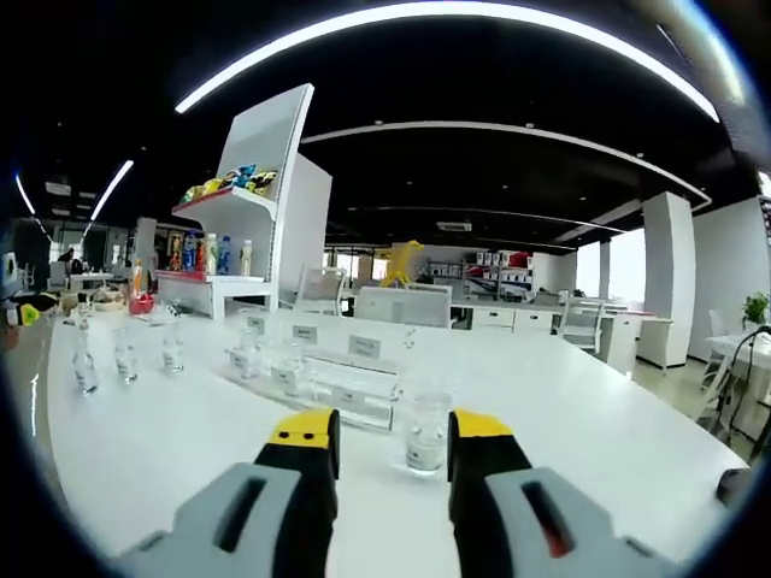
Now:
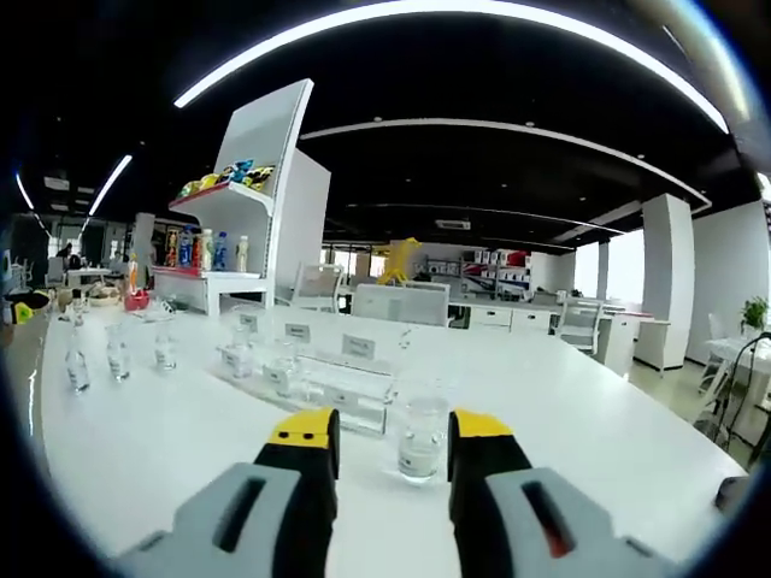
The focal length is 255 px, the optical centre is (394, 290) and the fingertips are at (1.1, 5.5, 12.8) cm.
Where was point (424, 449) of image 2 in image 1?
[430, 443]
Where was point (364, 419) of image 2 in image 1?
[371, 417]
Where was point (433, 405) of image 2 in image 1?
[438, 399]
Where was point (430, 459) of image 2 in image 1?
[436, 452]
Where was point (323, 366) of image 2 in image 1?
[330, 366]
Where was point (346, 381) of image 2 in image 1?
[352, 380]
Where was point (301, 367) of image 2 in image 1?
[308, 368]
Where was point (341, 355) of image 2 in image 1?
[347, 355]
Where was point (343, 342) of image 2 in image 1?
[350, 343]
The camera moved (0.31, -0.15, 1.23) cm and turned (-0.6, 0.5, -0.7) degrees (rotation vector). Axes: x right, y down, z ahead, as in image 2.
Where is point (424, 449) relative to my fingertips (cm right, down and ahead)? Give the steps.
Same point in image 1: (430, 443)
Lens distortion: too large to triangulate
Depth ≈ 19.6 cm
Right of the camera ≈ 2.7 cm
Down from the camera ≈ 14.4 cm
From the fingertips = (right, down, depth) - fingertips = (2.7, 14.4, 19.6) - (1.1, 5.5, 12.8) = (1.6, 8.9, 6.8) cm
Between the fingers? no
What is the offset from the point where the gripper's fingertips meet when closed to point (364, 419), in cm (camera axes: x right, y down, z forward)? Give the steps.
Same point in image 1: (371, 417)
Lens distortion: small
With the camera's turn undone = (371, 417) rotated by (0.6, -0.5, 0.7) degrees = (367, 413)
Parallax in y = 413 - 419 = -6 px, too small to triangulate
Depth ≈ 30.2 cm
Right of the camera ≈ -3.9 cm
Down from the camera ≈ 17.0 cm
From the fingertips = (right, down, depth) - fingertips = (-3.9, 17.0, 30.2) - (1.1, 5.5, 12.8) = (-5.0, 11.5, 17.4) cm
Between the fingers? no
